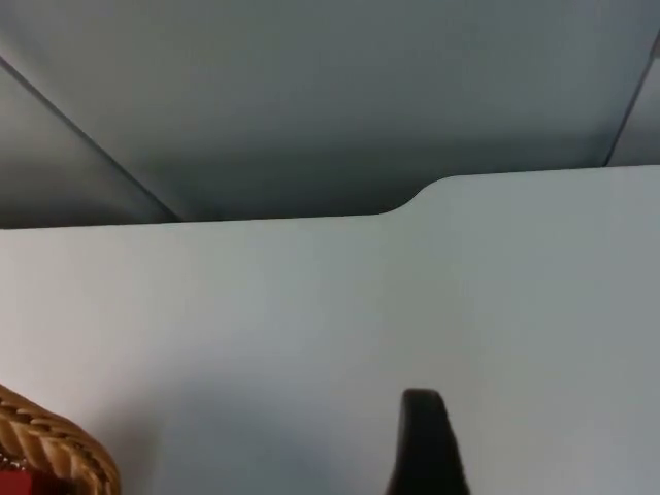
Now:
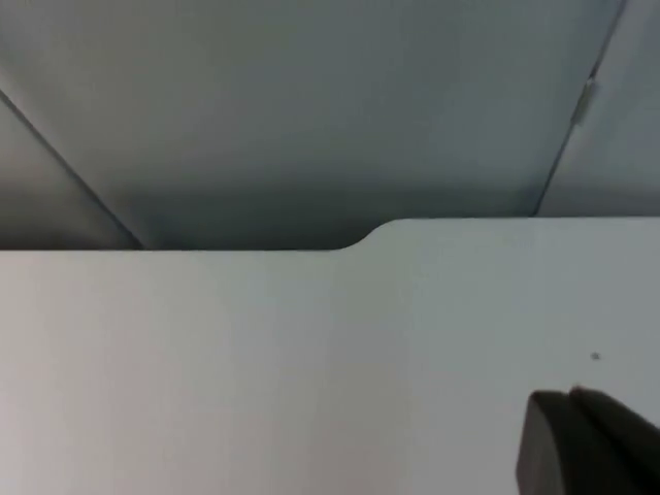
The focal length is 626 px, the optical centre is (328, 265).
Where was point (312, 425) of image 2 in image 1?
[361, 409]
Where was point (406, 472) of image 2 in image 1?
[468, 460]
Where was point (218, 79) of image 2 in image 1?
[237, 27]
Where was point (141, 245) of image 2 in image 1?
[176, 217]
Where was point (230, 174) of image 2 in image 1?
[260, 136]
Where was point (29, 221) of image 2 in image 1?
[57, 195]
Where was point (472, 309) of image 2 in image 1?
[538, 276]
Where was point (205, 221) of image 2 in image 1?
[238, 187]
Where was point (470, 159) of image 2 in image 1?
[533, 103]
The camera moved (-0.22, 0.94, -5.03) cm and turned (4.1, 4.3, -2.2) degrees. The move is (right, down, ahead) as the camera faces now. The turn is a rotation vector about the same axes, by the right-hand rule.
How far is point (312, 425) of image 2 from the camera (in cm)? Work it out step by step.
Match in image 1: (361, 409)
Lens distortion: small
With the camera's turn undone = (361, 409) rotated by (-4.1, -4.3, 2.2) degrees = (308, 457)
Shift in y = 457 − 425 = 32 px
Pixels from centre = 457 − 265 = 192 px
Depth = (focal length × move down − pixels from centre × move ahead) ÷ shift = (626 × 0.94 − 192 × (-5.03)) ÷ 32 = (588.44 − (-965.76)) ÷ 32 = 1554.2 ÷ 32 = 48.6 cm
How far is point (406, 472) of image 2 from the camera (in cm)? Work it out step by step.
Match in image 1: (468, 460)
Lens distortion: small
With the camera's turn undone = (468, 460) rotated by (-4.1, -4.3, 2.2) degrees = (414, 512)
Shift in y = 512 − 472 = 40 px
Pixels from centre = 512 − 265 = 247 px
Depth = (focal length × move down − pixels from centre × move ahead) ÷ shift = (626 × 0.94 − 247 × (-5.03)) ÷ 40 = (588.44 − (-1242.41)) ÷ 40 = 1830.85 ÷ 40 = 45.8 cm
